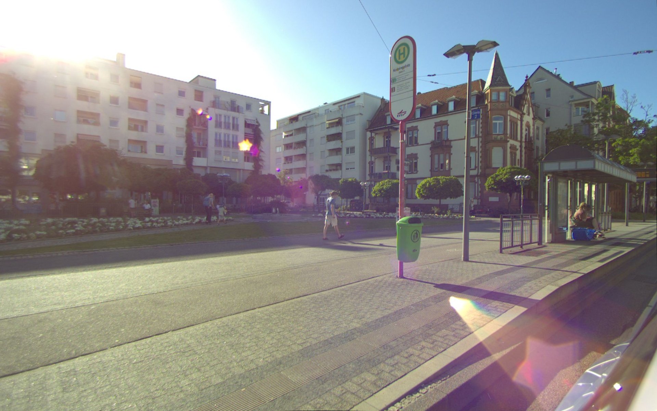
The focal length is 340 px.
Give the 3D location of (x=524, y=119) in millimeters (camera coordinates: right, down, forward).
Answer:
(27512, -10799, 46613)

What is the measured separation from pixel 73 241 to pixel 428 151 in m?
46.2

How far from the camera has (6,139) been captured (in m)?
37.8

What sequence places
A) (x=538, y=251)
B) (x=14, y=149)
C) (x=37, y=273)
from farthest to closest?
(x=14, y=149) > (x=538, y=251) > (x=37, y=273)

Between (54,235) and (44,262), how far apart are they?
17.0 ft

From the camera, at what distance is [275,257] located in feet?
28.2

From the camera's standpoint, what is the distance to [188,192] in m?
32.3

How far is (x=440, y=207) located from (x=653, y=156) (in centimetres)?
2017

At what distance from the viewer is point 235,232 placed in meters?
14.6

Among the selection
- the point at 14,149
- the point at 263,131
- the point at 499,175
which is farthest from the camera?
the point at 263,131

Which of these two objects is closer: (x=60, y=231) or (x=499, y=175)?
(x=60, y=231)

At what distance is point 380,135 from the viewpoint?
5667cm

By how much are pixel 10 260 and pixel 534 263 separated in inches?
461

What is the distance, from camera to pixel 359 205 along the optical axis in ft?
170

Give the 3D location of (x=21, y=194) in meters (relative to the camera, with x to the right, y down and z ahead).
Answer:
(-36.27, -0.78, 40.65)

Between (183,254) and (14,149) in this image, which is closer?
(183,254)

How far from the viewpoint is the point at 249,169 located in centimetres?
5826

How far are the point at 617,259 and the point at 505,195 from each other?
39762mm

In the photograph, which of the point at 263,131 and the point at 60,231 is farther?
the point at 263,131

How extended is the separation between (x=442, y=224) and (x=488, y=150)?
87.8ft

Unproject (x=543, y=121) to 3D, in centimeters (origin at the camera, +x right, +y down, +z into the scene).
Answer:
(3350, -1177, 5190)

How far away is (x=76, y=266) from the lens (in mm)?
7598

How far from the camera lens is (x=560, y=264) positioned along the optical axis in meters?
6.49
